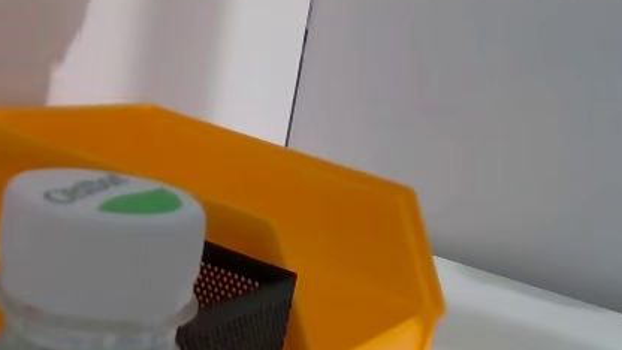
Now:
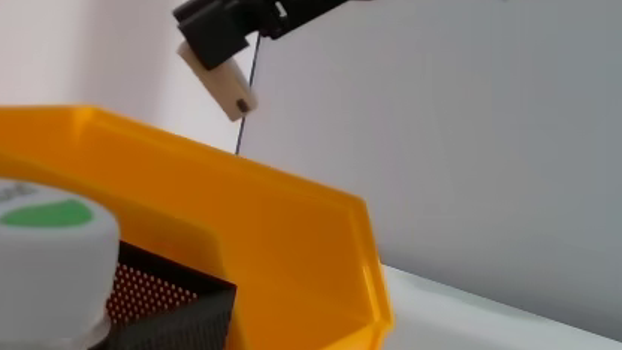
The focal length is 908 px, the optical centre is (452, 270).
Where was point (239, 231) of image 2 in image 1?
[294, 222]
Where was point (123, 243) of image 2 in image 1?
hidden
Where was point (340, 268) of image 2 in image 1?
[392, 257]
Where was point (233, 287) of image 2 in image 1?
[294, 276]
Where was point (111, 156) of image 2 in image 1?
[169, 152]
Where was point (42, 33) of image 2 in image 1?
[101, 34]
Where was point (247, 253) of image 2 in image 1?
[302, 244]
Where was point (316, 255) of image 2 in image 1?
[368, 244]
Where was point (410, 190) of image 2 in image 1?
[457, 180]
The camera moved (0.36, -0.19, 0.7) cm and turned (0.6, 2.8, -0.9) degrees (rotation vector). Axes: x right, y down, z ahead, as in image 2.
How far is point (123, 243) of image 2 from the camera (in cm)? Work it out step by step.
Same point in image 1: hidden, so can't triangulate
Estimated depth ~ 35.4 cm
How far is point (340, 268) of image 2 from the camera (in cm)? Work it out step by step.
Same point in image 1: (392, 257)
Lens distortion: small
With the camera's turn undone = (392, 257) rotated by (-0.6, -2.8, 0.9) degrees = (347, 265)
Shift in x = 347 - 340 = 7 px, too small to triangulate
Estimated depth ~ 48.4 cm
